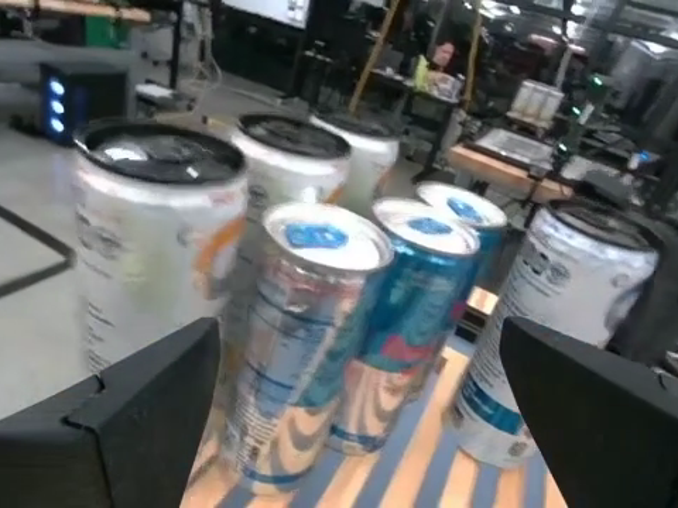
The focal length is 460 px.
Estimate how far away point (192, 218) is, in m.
0.142
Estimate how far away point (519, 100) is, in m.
2.043
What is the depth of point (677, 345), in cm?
29.0
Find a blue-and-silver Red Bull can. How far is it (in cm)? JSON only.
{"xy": [435, 246], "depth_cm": 19.9}
